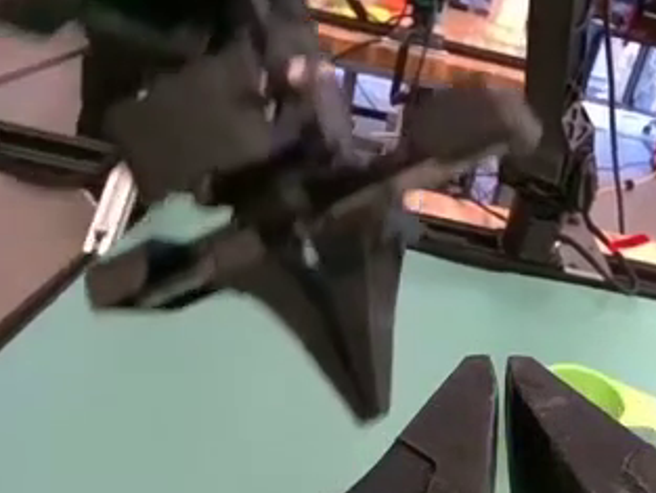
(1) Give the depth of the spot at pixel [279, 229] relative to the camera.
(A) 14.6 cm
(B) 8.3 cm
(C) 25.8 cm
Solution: C
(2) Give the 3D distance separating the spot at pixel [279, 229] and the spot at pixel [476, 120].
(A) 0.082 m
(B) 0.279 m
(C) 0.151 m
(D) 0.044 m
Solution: A
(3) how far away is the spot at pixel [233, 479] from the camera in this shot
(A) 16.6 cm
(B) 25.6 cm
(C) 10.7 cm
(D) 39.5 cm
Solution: D
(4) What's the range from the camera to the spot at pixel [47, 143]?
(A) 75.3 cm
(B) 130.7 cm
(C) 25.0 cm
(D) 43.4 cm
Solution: A
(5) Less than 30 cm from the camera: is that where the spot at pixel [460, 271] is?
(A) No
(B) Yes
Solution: A
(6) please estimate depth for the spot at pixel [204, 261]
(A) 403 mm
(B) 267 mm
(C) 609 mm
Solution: B
